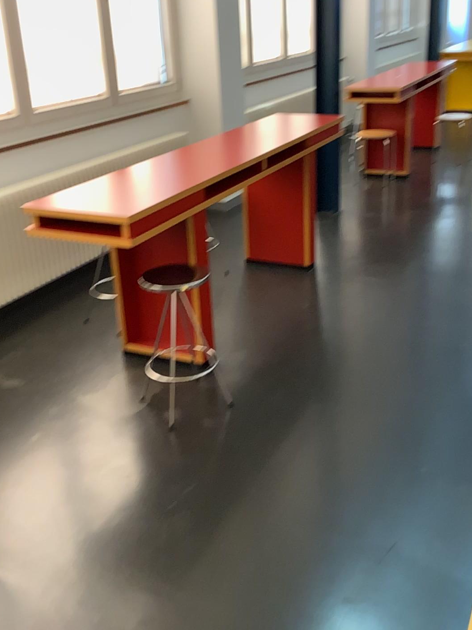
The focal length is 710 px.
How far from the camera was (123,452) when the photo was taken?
278cm

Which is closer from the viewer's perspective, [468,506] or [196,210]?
[468,506]

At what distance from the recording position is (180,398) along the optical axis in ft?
10.3

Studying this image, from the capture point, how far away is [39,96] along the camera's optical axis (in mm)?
4487

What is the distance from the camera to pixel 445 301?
394 centimetres

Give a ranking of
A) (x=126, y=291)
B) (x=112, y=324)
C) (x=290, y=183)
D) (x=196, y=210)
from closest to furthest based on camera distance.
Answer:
(x=196, y=210) < (x=126, y=291) < (x=112, y=324) < (x=290, y=183)

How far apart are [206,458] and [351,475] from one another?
0.54m

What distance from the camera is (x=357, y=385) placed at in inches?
124

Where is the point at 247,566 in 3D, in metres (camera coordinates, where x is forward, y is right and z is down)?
(2.20, 0.03, 0.75)

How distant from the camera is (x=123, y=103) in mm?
4897

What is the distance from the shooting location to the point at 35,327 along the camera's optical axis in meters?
3.83

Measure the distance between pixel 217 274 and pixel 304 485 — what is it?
7.03 ft

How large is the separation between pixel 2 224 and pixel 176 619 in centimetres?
251

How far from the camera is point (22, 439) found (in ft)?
9.48

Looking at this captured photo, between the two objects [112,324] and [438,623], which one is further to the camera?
[112,324]

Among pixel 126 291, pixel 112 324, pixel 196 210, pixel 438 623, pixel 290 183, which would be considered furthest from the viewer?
pixel 290 183

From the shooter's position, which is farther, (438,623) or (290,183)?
(290,183)

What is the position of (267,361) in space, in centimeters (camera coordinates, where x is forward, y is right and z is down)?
(339, 15, 22)

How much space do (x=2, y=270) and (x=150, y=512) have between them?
6.50 feet

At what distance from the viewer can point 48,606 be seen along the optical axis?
82.6 inches

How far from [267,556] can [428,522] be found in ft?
1.76

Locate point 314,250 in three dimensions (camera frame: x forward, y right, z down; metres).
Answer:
(4.75, 0.52, -0.43)

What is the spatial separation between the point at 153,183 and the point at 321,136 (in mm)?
1607
